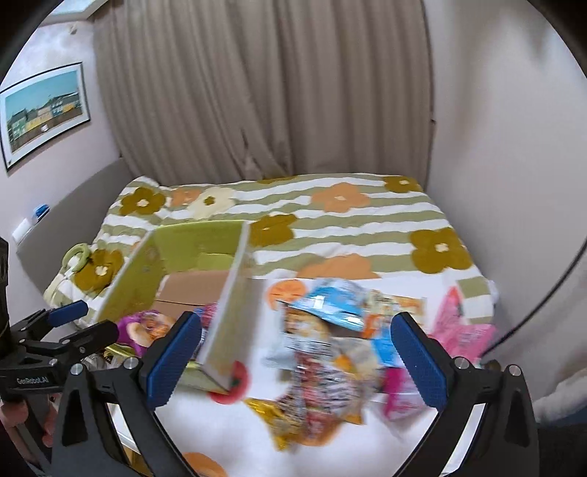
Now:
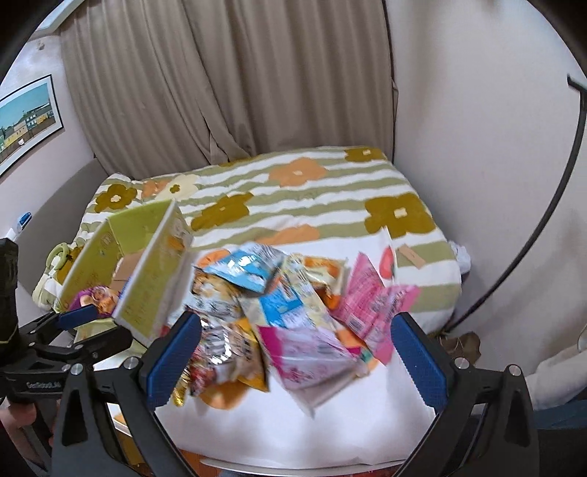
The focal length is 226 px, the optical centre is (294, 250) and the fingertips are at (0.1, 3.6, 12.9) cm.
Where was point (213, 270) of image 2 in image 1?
[303, 307]
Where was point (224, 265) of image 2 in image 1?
[314, 302]
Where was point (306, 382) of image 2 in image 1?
[409, 412]
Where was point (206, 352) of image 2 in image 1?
[322, 396]
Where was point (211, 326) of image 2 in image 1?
[326, 371]
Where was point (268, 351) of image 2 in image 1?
[390, 390]
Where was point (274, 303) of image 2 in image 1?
[387, 345]
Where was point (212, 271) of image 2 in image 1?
[302, 308]
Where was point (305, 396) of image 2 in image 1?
[403, 424]
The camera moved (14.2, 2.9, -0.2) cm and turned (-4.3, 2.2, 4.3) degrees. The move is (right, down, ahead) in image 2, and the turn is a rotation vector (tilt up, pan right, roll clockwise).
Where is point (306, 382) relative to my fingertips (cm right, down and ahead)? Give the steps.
Match in image 1: (409, 412)
Lens distortion: too large to triangulate
Depth by eye ≈ 23.1 cm
Right of the camera ≈ 1.4 cm
Down from the camera ≈ 15.3 cm
From the fingertips = (right, down, depth) − fingertips = (1.4, 15.3, 23.1) − (0.1, 3.6, 12.9) = (1.3, 11.7, 10.2) cm
If I closed now, would that point be between the fingertips? no
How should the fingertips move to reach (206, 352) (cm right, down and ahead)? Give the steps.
Match in image 1: (322, 396)
Lens distortion: too large to triangulate
Depth by eye ≈ 23.2 cm
Right of the camera ≈ -10.3 cm
Down from the camera ≈ 11.9 cm
From the fingertips = (right, down, depth) − fingertips = (-10.3, 11.9, 23.2) − (0.1, 3.6, 12.9) = (-10.4, 8.3, 10.3) cm
If I closed now, would that point be between the fingertips? no
